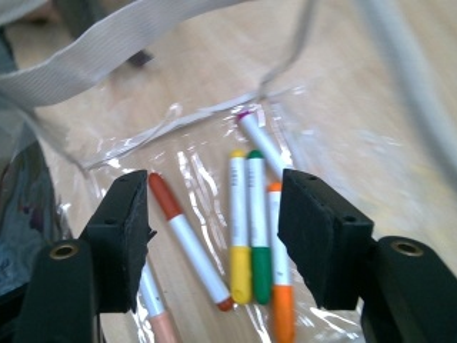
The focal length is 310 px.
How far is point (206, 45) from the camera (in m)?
0.341
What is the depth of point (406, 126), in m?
0.308
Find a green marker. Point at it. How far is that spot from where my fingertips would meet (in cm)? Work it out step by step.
Where the fingertips would meet: at (212, 189), depth ~ 11.2 cm
Green marker: at (256, 182), depth ~ 28.1 cm
Ahead = object depth - fingertip depth = 28.1 - 11.2 = 16.9 cm
Right of the fingertips ~ 5.3 cm
Down from the fingertips ~ 0.3 cm
Straight-line distance = sqrt(ahead**2 + right**2 + down**2) = sqrt(16.9**2 + 5.3**2 + 0.3**2) = 17.7 cm
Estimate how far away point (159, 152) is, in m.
0.305
